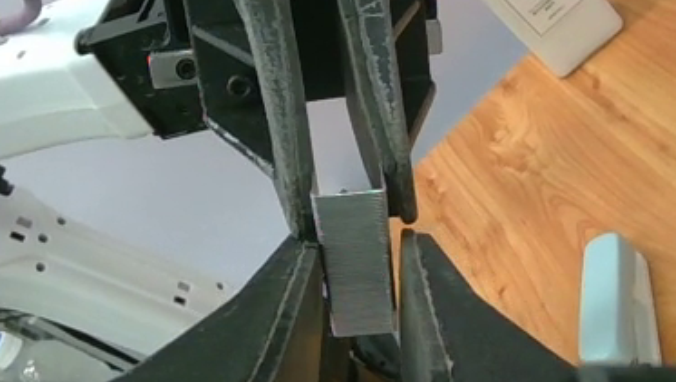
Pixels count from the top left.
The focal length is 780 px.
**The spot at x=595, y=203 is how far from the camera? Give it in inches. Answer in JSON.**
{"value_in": 23.0}

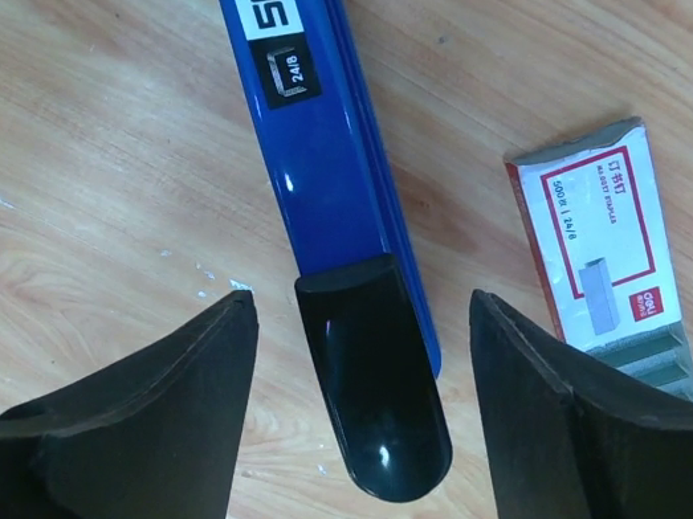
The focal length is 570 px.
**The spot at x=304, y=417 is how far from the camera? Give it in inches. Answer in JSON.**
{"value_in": 8.3}

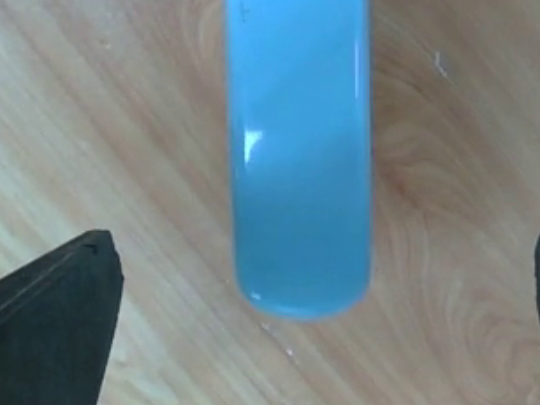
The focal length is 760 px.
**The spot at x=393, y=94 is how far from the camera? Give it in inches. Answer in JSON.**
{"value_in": 7.5}

